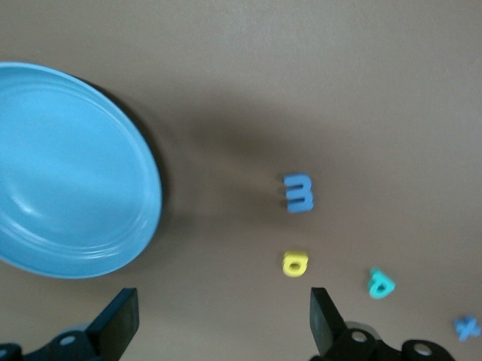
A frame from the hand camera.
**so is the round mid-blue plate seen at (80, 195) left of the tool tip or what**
yes

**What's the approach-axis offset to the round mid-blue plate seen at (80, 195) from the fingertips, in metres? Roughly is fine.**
0.11 metres

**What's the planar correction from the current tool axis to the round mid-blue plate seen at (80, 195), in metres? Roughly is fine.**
0.14 metres to the left and 0.04 metres up

